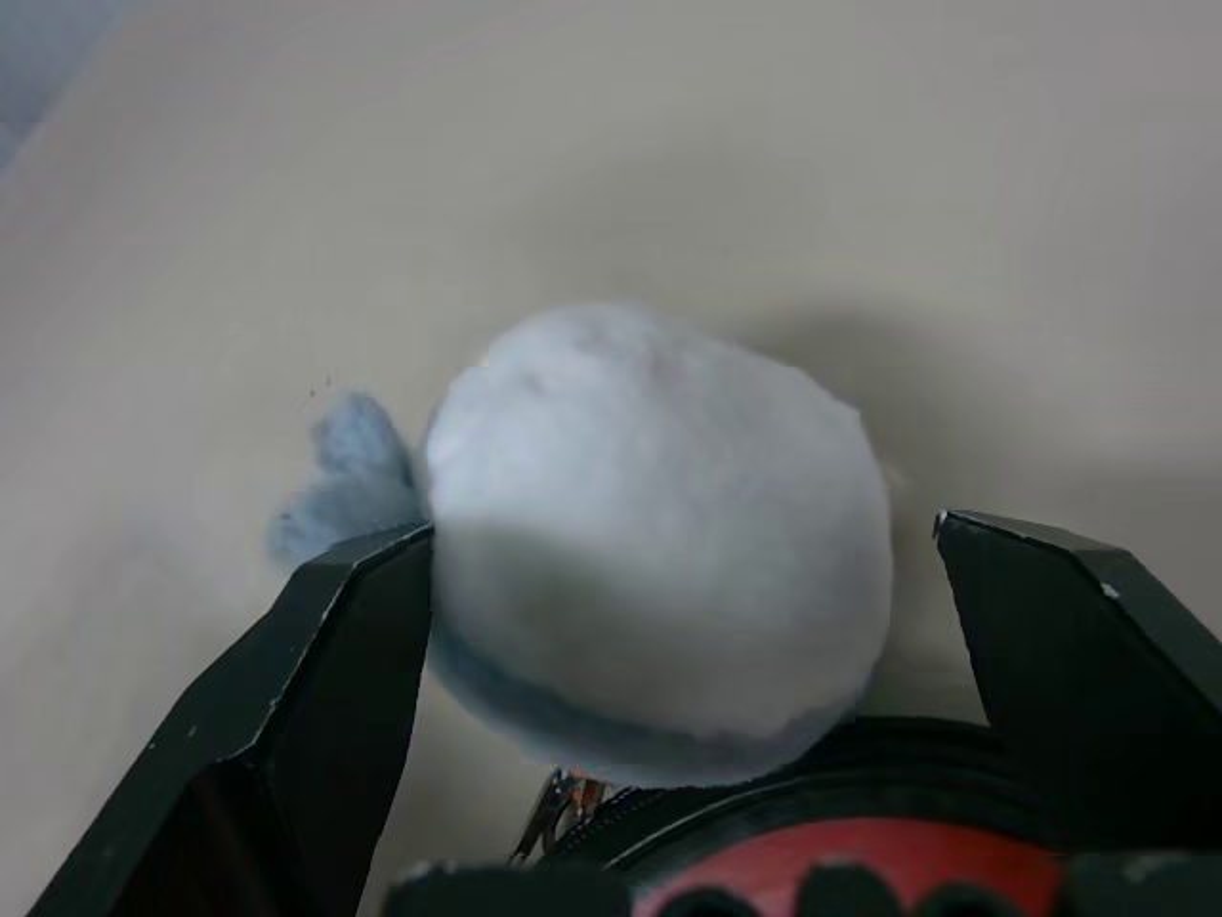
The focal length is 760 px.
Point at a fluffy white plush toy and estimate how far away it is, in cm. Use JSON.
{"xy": [655, 507], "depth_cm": 8.8}
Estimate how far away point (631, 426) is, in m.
0.089
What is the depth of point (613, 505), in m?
0.088
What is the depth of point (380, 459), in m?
0.115
